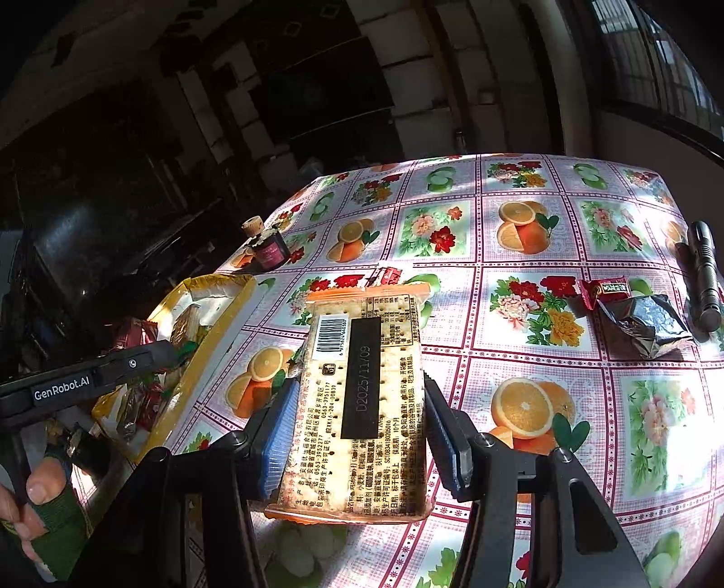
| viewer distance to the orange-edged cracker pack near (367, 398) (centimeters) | 10.9 |
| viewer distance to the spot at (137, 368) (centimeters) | 12.9 |
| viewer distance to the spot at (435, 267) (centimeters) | 30.8 |
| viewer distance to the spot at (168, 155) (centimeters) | 246.9 |
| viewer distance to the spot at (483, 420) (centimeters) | 16.7 |
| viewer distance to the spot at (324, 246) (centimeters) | 43.8 |
